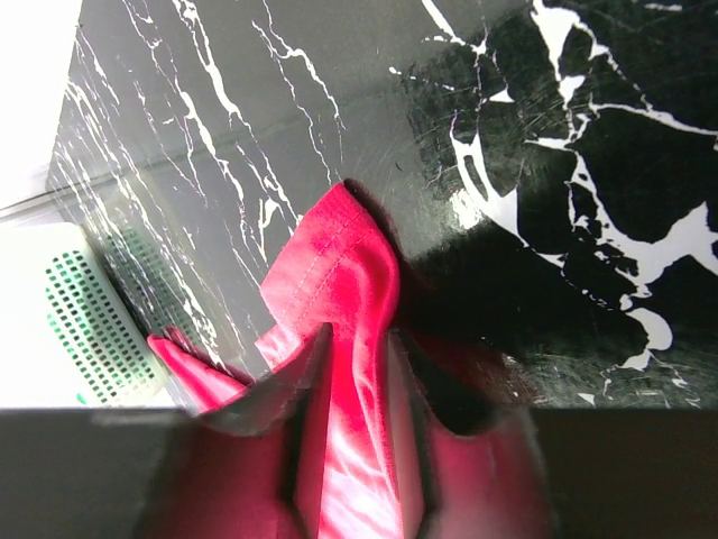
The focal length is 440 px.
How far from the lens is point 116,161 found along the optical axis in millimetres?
323

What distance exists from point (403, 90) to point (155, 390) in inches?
26.81

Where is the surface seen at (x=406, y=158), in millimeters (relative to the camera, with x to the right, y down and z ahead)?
(11, -30, 115)

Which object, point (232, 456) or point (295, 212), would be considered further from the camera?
point (295, 212)

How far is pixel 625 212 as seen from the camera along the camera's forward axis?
0.082 m

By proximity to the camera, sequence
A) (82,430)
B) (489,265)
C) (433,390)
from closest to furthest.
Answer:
(82,430), (433,390), (489,265)

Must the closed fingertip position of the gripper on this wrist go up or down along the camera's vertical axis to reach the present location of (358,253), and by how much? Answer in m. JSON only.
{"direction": "up", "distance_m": 0.026}

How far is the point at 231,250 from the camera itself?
238mm

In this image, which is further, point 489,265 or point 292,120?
point 292,120

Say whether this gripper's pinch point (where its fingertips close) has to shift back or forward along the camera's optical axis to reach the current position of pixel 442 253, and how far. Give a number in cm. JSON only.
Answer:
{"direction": "back", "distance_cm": 2.7}

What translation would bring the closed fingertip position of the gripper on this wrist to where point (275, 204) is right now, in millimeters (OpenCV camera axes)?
(-34, -47, 29)

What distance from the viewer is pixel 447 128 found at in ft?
0.334

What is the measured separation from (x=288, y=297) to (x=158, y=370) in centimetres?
58.5

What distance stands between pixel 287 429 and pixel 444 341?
0.084 meters

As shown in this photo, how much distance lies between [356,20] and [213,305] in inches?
9.82

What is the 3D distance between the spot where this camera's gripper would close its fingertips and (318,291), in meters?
0.023

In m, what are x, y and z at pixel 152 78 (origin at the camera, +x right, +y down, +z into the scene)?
(-0.100, -0.093, 0.206)

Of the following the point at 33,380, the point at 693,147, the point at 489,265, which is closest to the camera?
the point at 693,147

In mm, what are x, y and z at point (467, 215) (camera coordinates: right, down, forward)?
(26, -15, 109)

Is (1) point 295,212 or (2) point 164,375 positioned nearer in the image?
(1) point 295,212

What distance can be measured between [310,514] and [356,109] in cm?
9.9

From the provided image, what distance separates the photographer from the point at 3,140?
0.395 m

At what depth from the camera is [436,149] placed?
0.350ft

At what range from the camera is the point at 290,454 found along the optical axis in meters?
0.062

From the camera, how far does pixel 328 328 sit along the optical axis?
5.55 inches

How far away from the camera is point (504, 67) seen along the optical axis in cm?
8.5

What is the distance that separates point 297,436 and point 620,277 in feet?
0.229
